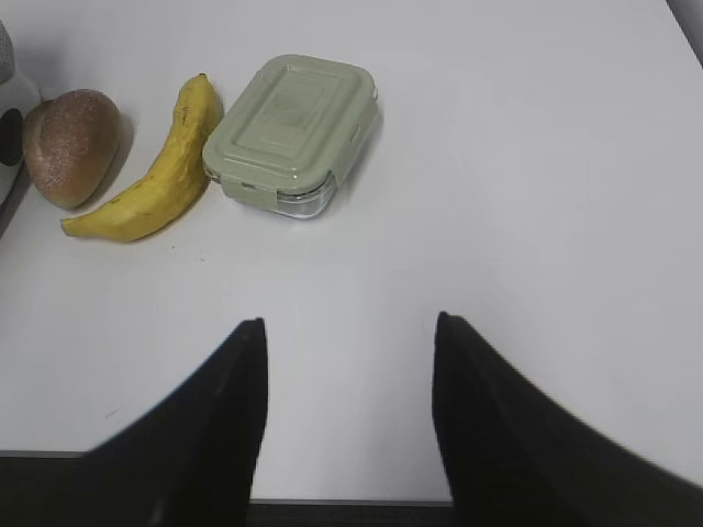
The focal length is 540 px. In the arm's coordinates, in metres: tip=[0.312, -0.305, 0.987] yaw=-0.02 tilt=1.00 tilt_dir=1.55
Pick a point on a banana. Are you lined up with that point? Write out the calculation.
Banana: at (160, 165)
Where the gripper would land if lowered straight down: (337, 504)
Error right in the picture ≈ -0.139 m
Error up in the picture ≈ 0.239 m
Picture right, in the arm's axes = (cos(yaw), sin(yaw)) = (cos(-0.02), sin(-0.02)) = (1.000, -0.020)
Picture up, in the arm's axes = (-sin(yaw), cos(yaw)) = (0.020, 1.000)
Move = error right · picture right + error up · picture up = -0.139 · (1.000, -0.020) + 0.239 · (0.020, 1.000) = (-0.134, 0.242) m
Goal = tip + move = (0.312, -0.305) + (-0.134, 0.242) = (0.178, -0.063) m
Distance to move = √((-0.134)² + 0.242²) = 0.277 m
Lined up (within 0.02 m)? 0.277 ≥ 0.02, so no
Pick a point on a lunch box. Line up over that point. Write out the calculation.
Lunch box: at (294, 133)
Where the gripper would land if lowered straight down: (337, 504)
Error right in the picture ≈ -0.034 m
Error up in the picture ≈ 0.246 m
Picture right, in the arm's axes = (cos(yaw), sin(yaw)) = (cos(-0.02), sin(-0.02)) = (1.000, -0.020)
Picture up, in the arm's axes = (-sin(yaw), cos(yaw)) = (0.020, 1.000)
Move = error right · picture right + error up · picture up = -0.034 · (1.000, -0.020) + 0.246 · (0.020, 1.000) = (-0.029, 0.247) m
Goal = tip + move = (0.312, -0.305) + (-0.029, 0.247) = (0.283, -0.058) m
Distance to move = √((-0.029)² + 0.247²) = 0.249 m
Lined up before moving (within 0.02 m)? 0.249 ≥ 0.02, so no
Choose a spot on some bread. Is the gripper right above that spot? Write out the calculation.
Bread: at (73, 144)
Where the gripper would land if lowered straight down: (337, 504)
Error right in the picture ≈ -0.206 m
Error up in the picture ≈ 0.253 m
Picture right, in the arm's axes = (cos(yaw), sin(yaw)) = (cos(-0.02), sin(-0.02)) = (1.000, -0.020)
Picture up, in the arm's axes = (-sin(yaw), cos(yaw)) = (0.020, 1.000)
Move = error right · picture right + error up · picture up = -0.206 · (1.000, -0.020) + 0.253 · (0.020, 1.000) = (-0.201, 0.257) m
Goal = tip + move = (0.312, -0.305) + (-0.201, 0.257) = (0.111, -0.048) m
Distance to move = √((-0.201)² + 0.257²) = 0.326 m
Lined up (within 0.02 m)? 0.326 ≥ 0.02, so no
